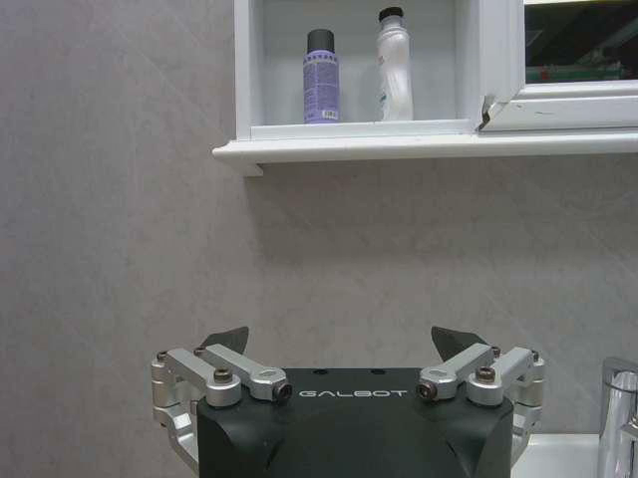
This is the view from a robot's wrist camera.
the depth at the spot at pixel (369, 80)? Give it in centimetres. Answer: I'd estimate 54.5 cm.
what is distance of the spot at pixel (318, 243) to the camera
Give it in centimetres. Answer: 55.5 cm.
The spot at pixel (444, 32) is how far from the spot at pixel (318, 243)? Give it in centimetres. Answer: I'd say 34.1 cm.
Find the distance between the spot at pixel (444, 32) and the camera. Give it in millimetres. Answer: 537 mm.
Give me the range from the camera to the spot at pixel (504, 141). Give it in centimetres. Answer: About 42.0 cm.
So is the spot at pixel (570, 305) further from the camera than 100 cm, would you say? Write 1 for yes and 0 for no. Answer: 0
